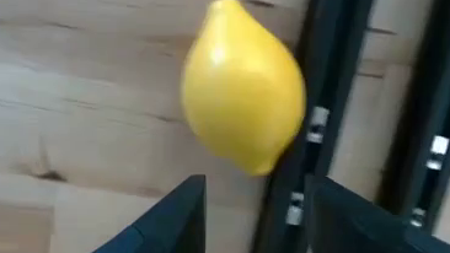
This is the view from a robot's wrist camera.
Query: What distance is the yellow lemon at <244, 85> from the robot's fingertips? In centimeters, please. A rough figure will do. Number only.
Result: 4
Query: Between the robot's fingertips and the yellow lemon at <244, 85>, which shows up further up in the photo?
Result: the yellow lemon at <244, 85>
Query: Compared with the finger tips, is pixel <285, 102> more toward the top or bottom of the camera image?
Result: top
